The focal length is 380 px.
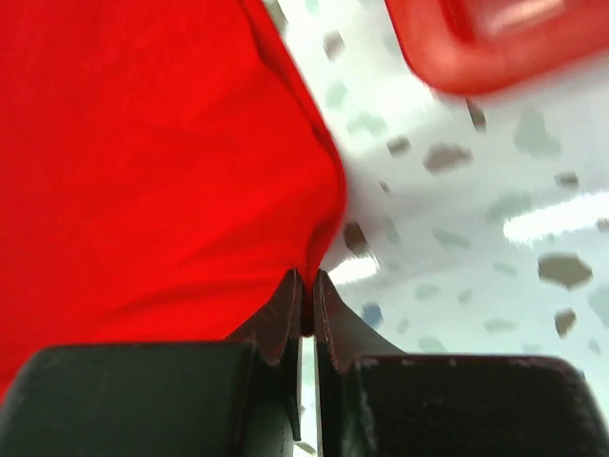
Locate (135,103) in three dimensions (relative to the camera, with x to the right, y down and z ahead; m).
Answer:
(-0.106, -0.078, 0.222)

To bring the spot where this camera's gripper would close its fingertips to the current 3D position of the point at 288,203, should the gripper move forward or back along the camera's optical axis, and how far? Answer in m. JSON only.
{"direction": "forward", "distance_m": 0.051}

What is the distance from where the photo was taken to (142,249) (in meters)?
0.246

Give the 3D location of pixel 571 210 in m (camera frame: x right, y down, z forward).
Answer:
(0.113, -0.010, 0.161)

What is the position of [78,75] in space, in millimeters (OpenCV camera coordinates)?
(-146, -99, 231)

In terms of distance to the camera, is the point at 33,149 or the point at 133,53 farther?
the point at 33,149

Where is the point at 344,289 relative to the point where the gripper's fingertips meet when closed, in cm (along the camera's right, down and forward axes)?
(2.0, 1.4, 6.4)

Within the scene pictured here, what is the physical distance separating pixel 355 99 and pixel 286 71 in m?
0.039

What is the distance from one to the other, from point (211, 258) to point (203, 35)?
12.4cm

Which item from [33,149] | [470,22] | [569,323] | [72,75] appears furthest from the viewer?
[33,149]

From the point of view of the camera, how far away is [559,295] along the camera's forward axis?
0.172 meters

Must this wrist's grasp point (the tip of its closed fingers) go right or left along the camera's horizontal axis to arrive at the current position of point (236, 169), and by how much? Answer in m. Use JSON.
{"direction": "left", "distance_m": 0.041}

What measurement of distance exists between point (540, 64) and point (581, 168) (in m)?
0.090

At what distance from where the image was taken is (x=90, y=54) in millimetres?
224

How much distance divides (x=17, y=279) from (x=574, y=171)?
1.255 feet

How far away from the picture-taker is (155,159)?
0.227m

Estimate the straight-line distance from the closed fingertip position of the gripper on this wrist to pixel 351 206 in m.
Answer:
0.063

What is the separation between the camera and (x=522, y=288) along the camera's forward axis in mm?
177

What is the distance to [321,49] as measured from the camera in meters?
0.181

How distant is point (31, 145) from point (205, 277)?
6.29 inches

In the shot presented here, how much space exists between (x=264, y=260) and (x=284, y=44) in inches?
4.47

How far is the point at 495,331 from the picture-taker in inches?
7.38

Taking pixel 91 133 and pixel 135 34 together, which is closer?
pixel 135 34

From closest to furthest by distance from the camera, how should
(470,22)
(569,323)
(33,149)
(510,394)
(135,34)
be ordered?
(510,394)
(470,22)
(569,323)
(135,34)
(33,149)

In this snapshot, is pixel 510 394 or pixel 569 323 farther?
pixel 569 323

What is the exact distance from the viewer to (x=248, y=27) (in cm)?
18.9

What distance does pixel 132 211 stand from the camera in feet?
0.795
